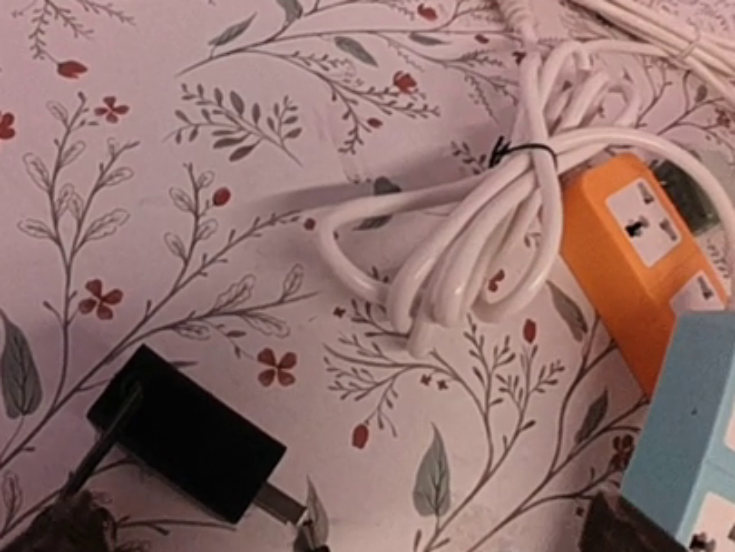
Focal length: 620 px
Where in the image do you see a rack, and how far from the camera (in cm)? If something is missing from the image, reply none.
none
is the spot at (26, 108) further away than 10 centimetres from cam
yep
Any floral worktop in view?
yep
